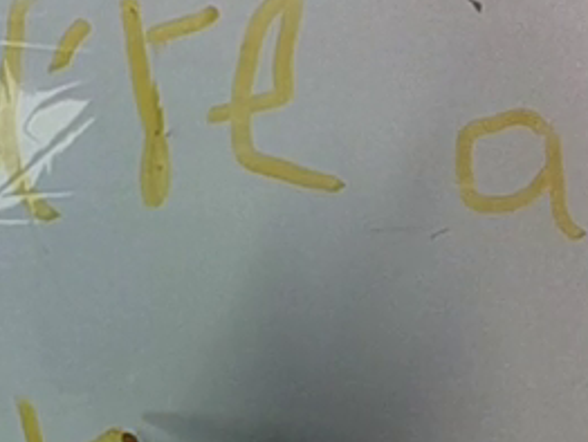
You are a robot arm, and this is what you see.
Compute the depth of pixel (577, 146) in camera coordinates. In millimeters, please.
148 mm

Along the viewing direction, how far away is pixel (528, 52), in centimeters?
14 cm

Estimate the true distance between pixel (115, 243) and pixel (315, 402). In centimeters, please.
5 cm

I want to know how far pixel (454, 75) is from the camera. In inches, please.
6 in

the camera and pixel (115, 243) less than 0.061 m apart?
nope

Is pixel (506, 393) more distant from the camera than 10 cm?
yep

